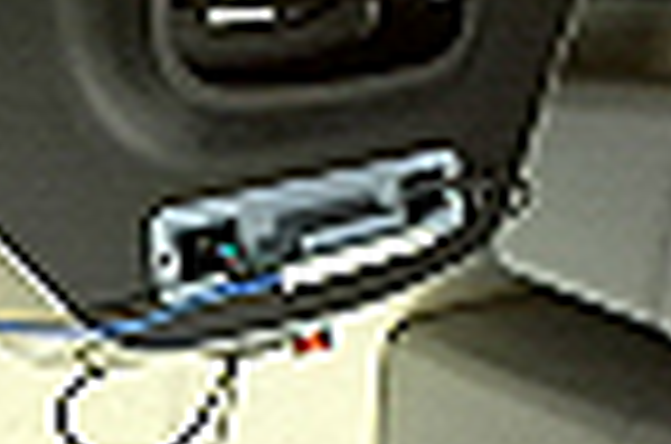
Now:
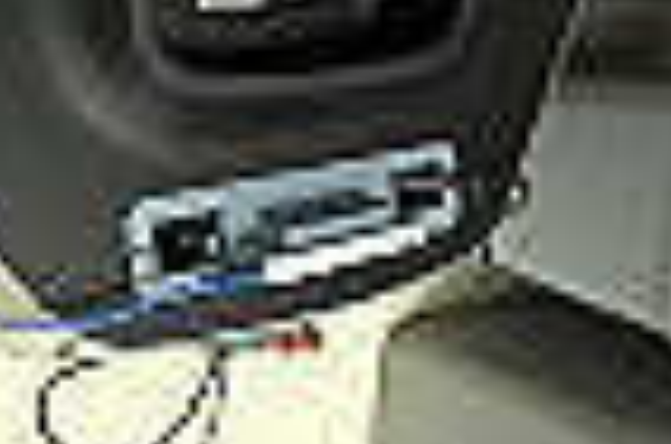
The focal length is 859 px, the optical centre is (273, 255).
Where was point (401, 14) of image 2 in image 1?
[402, 26]
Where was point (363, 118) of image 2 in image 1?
[371, 127]
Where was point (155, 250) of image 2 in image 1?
[178, 258]
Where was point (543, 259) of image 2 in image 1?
[540, 258]
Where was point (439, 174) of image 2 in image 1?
[443, 180]
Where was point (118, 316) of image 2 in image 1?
[145, 321]
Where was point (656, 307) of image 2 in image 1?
[648, 301]
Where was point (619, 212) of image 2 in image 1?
[614, 211]
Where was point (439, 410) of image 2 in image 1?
[442, 408]
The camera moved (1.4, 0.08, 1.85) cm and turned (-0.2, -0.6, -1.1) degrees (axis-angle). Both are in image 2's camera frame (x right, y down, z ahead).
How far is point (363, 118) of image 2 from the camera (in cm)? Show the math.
Same point in image 1: (371, 127)
Lens distortion: small
Corrected for the turn = (371, 127) rotated by (0.2, 0.6, 1.1) degrees = (383, 126)
Disparity in x = 383 − 363 = 20 px
Pixels from centre = 383 − 273 = 110 px
Depth = (focal length × move right − pixels from centre × move ahead) ÷ disparity = (859 × 1.4 − 110 × 1.85) ÷ 20 = (1202.6 − 203.5) ÷ 20 = 999.1 ÷ 20 = 50.0 cm
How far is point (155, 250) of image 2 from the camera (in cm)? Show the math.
Same point in image 1: (178, 258)
Lens distortion: small
Corrected for the turn = (178, 258) rotated by (0.2, 0.6, 1.1) degrees = (187, 253)
Disparity in x = 187 − 155 = 32 px
Pixels from centre = 187 − 273 = -86 px
Depth = (focal length × move right − pixels from centre × move ahead) ÷ disparity = (859 × 1.4 − (-86) × 1.85) ÷ 32 = (1202.6 − (-159.1)) ÷ 32 = 1361.7 ÷ 32 = 42.6 cm
